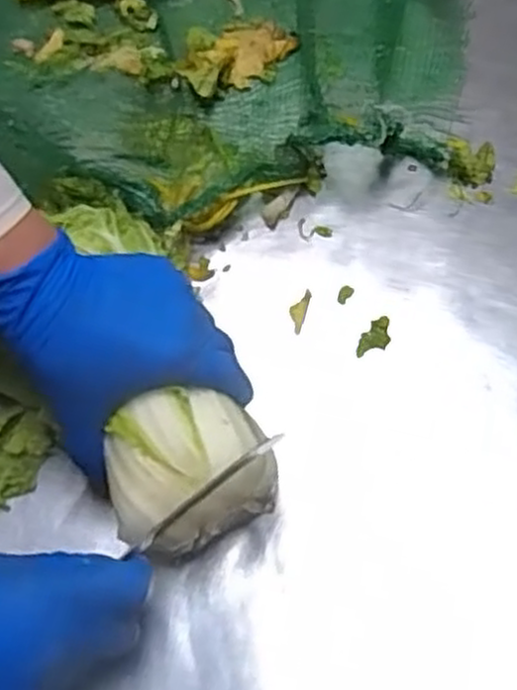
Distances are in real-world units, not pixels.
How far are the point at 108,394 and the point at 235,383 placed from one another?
7.7 centimetres

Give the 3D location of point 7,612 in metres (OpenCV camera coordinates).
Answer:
(-0.112, 0.116, 0.407)

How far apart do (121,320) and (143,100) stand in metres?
0.310

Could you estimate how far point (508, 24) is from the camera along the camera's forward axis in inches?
26.07

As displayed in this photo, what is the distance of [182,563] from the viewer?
0.509 m

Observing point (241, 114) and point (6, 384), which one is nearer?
point (6, 384)

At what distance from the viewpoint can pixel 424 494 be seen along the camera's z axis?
20.48 inches

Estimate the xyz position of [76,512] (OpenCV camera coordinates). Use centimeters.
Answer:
(-11.1, 9.8, 53.6)

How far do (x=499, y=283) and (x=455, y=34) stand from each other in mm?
255

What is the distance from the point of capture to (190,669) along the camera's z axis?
0.493m

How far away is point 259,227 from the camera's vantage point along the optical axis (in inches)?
23.44

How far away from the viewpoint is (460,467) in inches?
20.46

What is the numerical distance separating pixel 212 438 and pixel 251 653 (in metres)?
0.137

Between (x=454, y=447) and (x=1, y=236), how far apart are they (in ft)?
1.055

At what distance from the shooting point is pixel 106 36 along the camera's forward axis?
0.671 metres

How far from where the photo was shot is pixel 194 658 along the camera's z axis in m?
0.494

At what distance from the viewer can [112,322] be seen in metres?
0.426

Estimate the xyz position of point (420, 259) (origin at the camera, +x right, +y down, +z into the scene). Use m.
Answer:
(0.128, -0.068, 0.570)

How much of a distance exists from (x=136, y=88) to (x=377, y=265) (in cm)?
28.3

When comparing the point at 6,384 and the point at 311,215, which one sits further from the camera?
the point at 311,215

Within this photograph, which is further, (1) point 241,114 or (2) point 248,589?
(1) point 241,114
